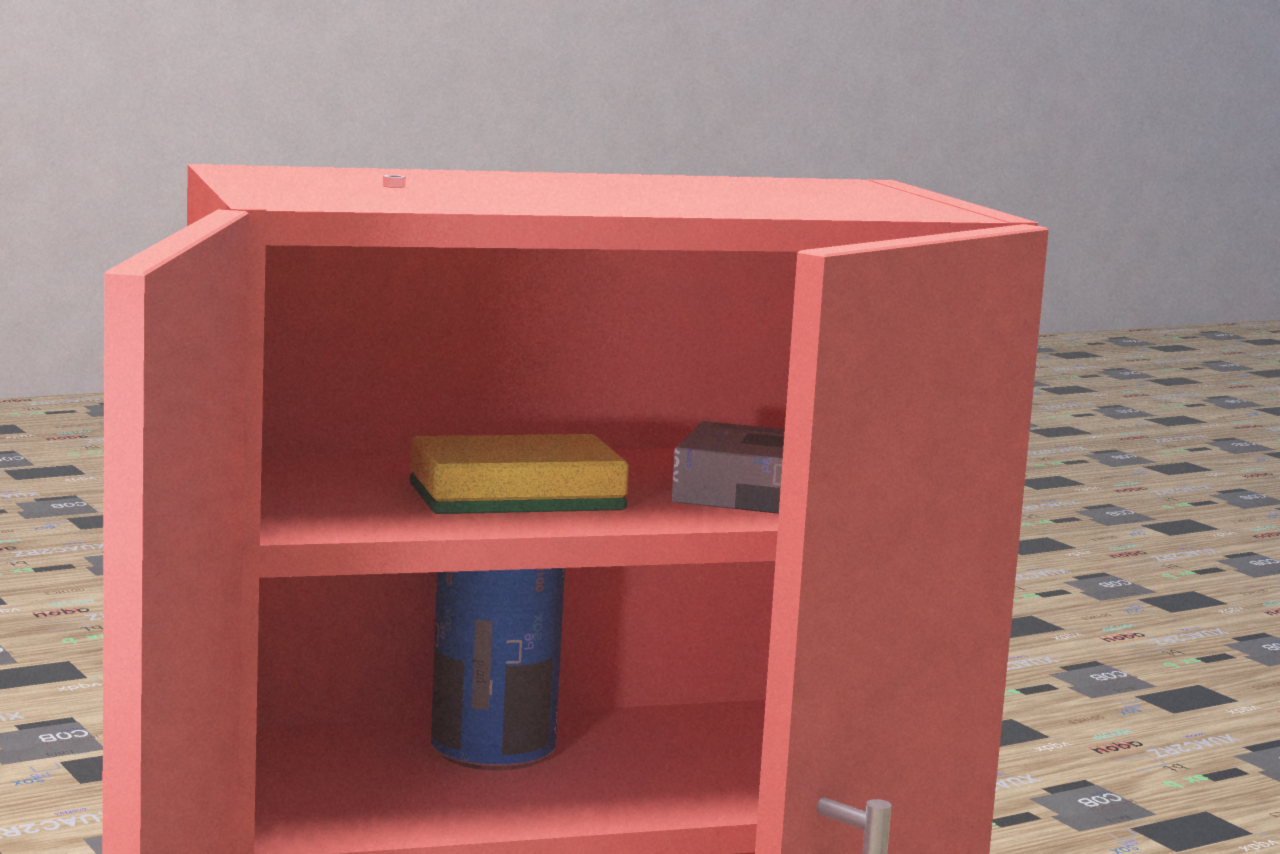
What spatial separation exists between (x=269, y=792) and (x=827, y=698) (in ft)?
0.979

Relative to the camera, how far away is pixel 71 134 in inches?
132.48

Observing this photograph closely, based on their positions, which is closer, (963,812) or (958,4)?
(963,812)

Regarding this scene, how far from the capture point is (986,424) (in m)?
1.049

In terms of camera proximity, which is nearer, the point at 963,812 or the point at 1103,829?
the point at 963,812

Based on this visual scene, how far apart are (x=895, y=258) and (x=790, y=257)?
26.4 cm

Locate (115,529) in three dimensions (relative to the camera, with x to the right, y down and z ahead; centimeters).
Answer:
(-18.8, 3.7, 79.9)

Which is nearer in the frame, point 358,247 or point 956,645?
point 956,645

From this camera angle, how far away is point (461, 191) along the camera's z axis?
1.072m

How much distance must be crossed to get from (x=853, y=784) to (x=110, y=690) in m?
0.361

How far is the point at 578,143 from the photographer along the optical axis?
3.840 meters

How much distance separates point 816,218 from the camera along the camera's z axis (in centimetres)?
104.4

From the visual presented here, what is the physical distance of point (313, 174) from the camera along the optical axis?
110.8cm

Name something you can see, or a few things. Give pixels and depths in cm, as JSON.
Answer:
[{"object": "sponge", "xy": [518, 473], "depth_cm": 106.9}, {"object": "can", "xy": [497, 666], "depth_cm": 113.4}]

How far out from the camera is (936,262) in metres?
0.990

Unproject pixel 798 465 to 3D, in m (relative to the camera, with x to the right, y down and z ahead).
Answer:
(0.067, 0.016, 0.946)

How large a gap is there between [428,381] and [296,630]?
0.151 meters

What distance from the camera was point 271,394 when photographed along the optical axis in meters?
1.156
